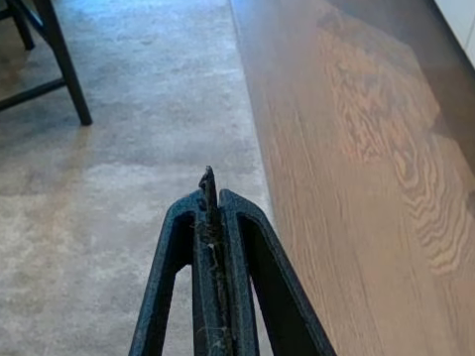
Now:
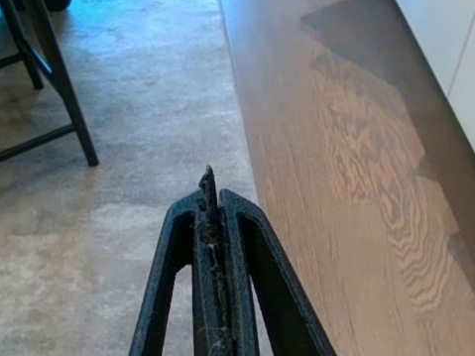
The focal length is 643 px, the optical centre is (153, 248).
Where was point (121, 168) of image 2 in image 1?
[116, 127]
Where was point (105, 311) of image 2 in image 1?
[97, 273]
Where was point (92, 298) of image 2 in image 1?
[83, 260]
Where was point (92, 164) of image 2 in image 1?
[85, 123]
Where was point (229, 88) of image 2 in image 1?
[231, 47]
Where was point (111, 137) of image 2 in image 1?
[106, 96]
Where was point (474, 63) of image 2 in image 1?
out of view
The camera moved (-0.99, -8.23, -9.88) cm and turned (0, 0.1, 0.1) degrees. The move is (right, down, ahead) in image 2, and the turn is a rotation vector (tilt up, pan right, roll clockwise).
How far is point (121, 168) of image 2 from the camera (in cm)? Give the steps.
Match in image 1: (116, 127)
Lens distortion: small
Without the rotation = (116, 127) rotated by (0, -0.1, -0.1) degrees = (115, 127)
Shift in y = 127 - 168 = -41 px
Pixels from centre = 127 - 248 = -121 px
Depth = (focal length * move down - pixels from centre * move ahead) / shift = (643 * (-8.23) - (-121) * (-9.88)) / (-41) = (-5291.89 - 1195.48) / (-41) = -6487.37 / (-41) = 158.2 cm
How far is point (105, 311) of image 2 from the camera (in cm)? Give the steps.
Match in image 1: (97, 273)
Lens distortion: small
Without the rotation = (97, 273) rotated by (0, -0.1, -0.1) degrees = (96, 273)
Shift in y = 273 - 311 = -38 px
Pixels from centre = 273 - 248 = 25 px
Depth = (focal length * move down - pixels from centre * move ahead) / shift = (643 * (-8.23) - 25 * (-9.88)) / (-38) = (-5291.89 - (-247)) / (-38) = -5044.89 / (-38) = 132.8 cm
